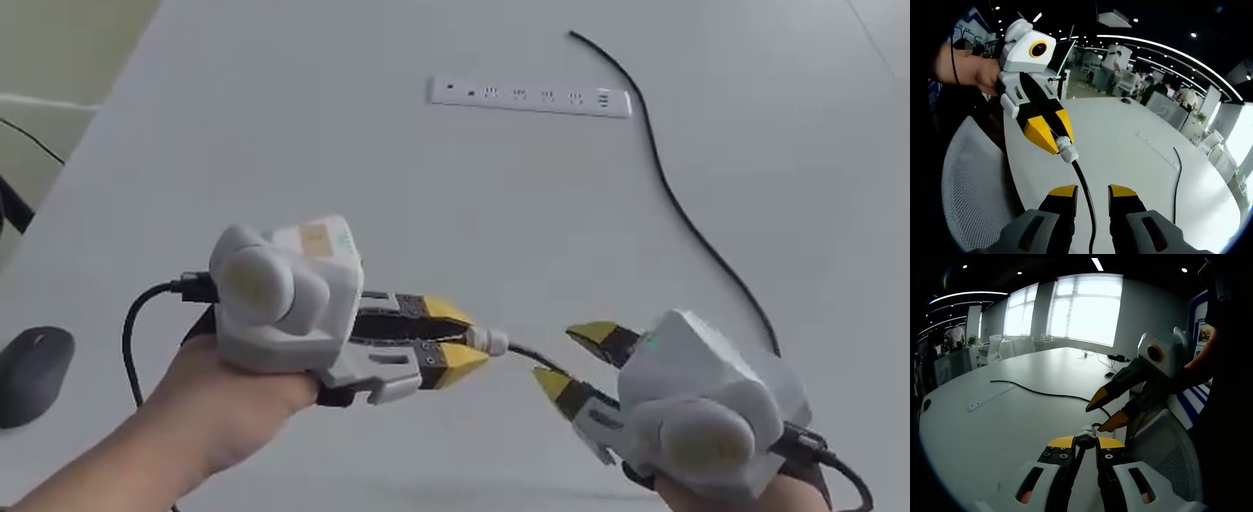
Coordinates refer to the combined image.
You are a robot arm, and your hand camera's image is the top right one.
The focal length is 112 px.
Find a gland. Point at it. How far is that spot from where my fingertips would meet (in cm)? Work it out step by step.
Where the fingertips would meet: at (1092, 182), depth: about 12.5 cm
Gland: at (1066, 151), depth: about 12.0 cm
Forward = object depth - fingertip depth = 12.0 - 12.5 = -0.5 cm
Right of the fingertips: about -2.8 cm
Down from the fingertips: about -4.0 cm
Total distance = sqrt(forward^2 + right^2 + down^2) = sqrt((-0.5)^2 + (-2.8)^2 + (-4.0)^2) = 4.9 cm
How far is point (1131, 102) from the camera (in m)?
1.066
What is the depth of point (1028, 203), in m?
0.196
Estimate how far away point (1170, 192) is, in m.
0.295
